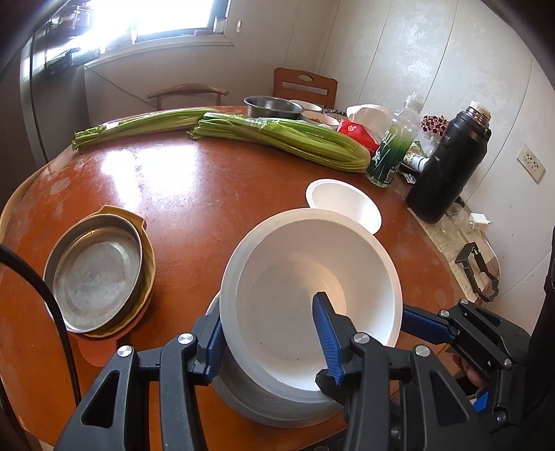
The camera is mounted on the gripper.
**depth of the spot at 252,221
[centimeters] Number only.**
29.1

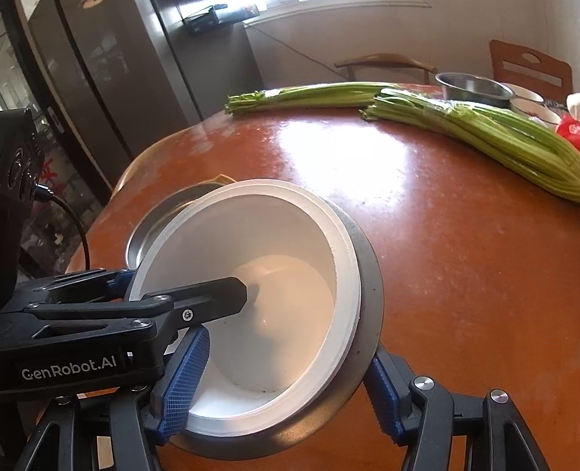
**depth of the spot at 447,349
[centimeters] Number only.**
16.5

